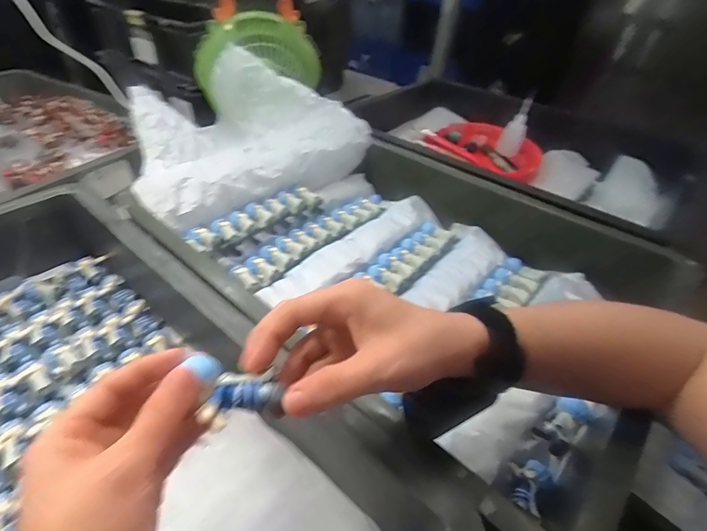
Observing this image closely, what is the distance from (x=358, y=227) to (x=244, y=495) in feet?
1.258

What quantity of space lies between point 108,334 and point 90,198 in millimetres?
176

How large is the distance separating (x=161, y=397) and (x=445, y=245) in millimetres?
463

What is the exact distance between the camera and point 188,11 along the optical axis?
32.86 inches

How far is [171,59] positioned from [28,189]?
1.551ft

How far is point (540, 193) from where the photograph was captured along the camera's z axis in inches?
22.23

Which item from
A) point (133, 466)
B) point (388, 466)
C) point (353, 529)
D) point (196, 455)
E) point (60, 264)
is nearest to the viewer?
point (133, 466)

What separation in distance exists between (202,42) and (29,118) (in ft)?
1.670

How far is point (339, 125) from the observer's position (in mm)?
641

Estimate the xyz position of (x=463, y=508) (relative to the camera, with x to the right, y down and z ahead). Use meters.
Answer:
(0.069, 0.153, 0.243)

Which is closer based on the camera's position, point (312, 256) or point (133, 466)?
point (133, 466)

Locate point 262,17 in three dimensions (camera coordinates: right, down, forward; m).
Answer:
(-0.183, -0.496, 0.776)

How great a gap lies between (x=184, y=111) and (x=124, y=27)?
0.824 feet

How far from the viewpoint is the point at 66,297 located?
46.7 centimetres

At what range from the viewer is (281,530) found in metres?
0.324

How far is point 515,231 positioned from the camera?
0.583 m

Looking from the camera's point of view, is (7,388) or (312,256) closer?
(7,388)

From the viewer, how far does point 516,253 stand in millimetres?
607

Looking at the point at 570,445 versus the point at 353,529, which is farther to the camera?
the point at 570,445

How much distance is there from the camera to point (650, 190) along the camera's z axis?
2.577ft

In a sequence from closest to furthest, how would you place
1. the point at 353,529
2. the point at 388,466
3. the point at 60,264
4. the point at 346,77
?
the point at 388,466, the point at 353,529, the point at 60,264, the point at 346,77

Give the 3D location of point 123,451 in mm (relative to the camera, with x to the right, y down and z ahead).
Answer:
(-100, 81, 159)

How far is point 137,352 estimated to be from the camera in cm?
41.6
